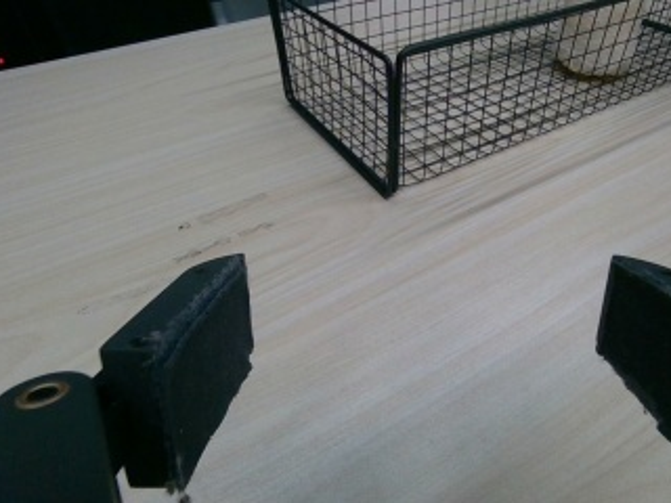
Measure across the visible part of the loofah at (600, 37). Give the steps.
Actual span ≈ 5.5 cm
Edges: (563, 27), (634, 46)
Apparent span = sqrt((634 - 563)^2 + (46 - 27)^2) = 73 px
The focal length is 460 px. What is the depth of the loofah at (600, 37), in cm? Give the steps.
Depth = focal length * actual span / apparent span = 460 * 5.5 / 73 = 34.7 cm
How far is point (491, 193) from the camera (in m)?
0.26
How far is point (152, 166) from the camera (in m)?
0.30
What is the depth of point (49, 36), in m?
1.09
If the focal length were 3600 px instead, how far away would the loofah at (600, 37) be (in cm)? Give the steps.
Depth = focal length * actual span / apparent span = 3600 * 5.5 / 73 = 271.2 cm
